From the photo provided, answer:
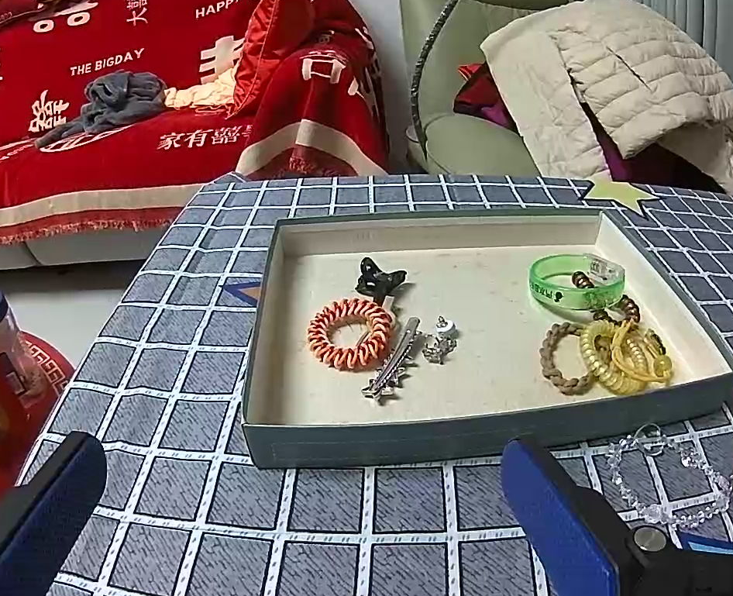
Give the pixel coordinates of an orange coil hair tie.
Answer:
(349, 332)

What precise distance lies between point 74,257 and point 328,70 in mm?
887

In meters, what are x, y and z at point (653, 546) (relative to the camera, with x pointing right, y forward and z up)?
(0.051, 0.063, -0.042)

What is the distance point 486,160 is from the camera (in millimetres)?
757

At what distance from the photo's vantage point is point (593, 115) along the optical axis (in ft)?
2.333

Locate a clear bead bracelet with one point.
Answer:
[666, 481]

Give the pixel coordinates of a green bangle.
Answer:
(576, 286)

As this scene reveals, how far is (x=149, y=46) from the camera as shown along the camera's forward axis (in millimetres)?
1359

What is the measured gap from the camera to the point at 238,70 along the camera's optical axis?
3.620 feet

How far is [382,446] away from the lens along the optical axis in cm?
22.0

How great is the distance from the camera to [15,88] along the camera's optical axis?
53.59 inches

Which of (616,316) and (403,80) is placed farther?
(403,80)

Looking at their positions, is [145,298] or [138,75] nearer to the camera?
[145,298]

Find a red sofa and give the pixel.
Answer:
(112,110)

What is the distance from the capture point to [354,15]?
1.451 meters

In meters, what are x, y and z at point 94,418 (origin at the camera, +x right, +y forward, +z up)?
(-0.163, 0.249, -0.074)

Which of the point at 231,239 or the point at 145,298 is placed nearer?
the point at 145,298

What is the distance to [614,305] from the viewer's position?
314 mm

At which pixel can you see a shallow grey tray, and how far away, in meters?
(483,435), 0.221 meters

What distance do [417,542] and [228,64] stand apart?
1517 mm

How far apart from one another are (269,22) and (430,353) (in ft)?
3.387

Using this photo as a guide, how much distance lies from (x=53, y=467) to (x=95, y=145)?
124.4 cm
